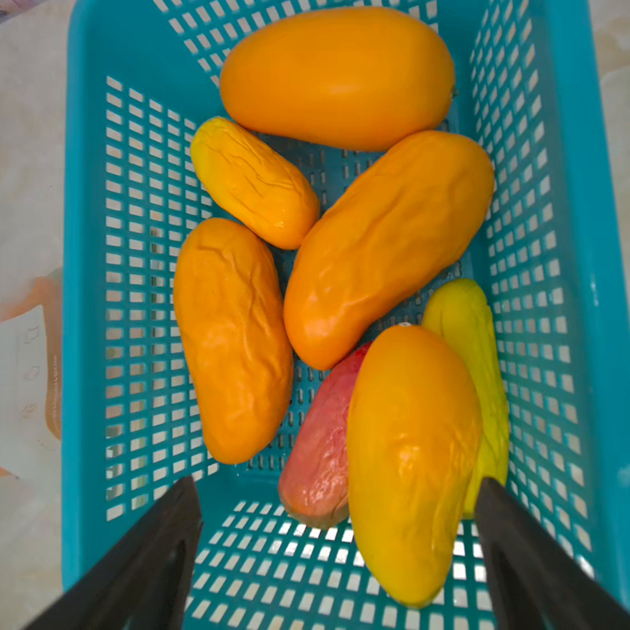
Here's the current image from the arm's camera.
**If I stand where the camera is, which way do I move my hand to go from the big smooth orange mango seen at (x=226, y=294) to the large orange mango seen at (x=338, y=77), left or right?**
right

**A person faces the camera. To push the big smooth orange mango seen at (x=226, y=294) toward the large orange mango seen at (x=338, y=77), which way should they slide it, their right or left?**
left

